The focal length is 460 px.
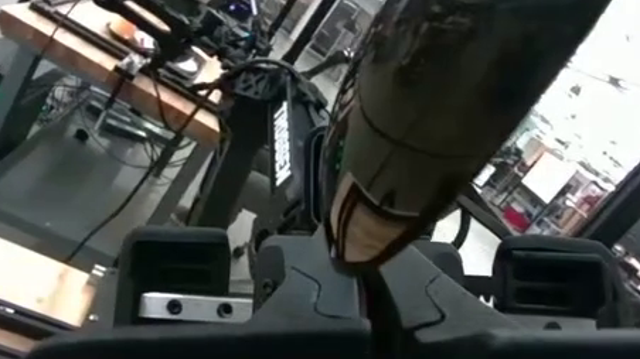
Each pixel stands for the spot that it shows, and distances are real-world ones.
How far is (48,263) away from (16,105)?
1.19m

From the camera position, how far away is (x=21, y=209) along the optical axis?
162.4 centimetres

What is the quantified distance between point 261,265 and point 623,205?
1.567ft

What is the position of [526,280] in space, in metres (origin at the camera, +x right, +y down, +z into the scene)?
(0.081, 0.040, 0.182)

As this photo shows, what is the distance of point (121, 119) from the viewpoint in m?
2.61

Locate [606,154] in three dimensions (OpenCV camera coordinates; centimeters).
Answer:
(268.5, -23.4, 425.7)

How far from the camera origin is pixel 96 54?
1.43 metres

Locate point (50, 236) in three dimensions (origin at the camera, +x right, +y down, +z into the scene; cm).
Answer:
(-96.3, 20.4, 163.6)

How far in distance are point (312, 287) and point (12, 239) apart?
1881mm

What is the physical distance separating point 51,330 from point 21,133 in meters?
1.69

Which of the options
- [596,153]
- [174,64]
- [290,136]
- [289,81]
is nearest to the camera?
[290,136]

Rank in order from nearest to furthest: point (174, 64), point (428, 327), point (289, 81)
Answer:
point (428, 327) → point (289, 81) → point (174, 64)

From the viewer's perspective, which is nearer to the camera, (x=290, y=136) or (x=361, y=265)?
(x=361, y=265)

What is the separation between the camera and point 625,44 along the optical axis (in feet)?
14.25

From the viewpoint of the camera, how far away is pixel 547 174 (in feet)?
14.89

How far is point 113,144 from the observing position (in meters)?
2.39

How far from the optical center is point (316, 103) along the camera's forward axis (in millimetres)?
443

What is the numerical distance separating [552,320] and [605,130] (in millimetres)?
4937

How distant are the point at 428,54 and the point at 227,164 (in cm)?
46.1

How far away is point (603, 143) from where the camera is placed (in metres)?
4.30

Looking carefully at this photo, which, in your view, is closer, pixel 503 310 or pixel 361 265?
pixel 361 265

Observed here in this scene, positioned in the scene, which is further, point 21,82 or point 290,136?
point 21,82

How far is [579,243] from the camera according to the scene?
6.90 inches
